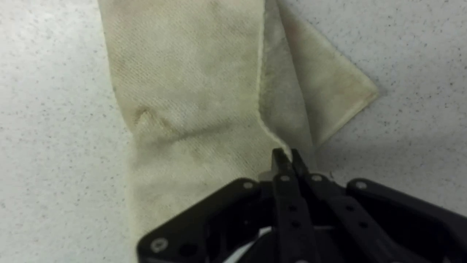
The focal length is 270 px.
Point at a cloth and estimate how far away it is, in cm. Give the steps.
Location: (237, 86)
Endpoints: (124, 120), (374, 85)
Size in the image = √((374 − 124)² + (120 − 85)²) = 252 px
Real size ≈ 18.9 cm
Distance = focal length × real size ÷ size in the image = 270 × 18.9 ÷ 252 = 20.2 cm
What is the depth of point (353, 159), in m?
0.219
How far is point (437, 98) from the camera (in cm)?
20.5
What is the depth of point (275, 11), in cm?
18.0
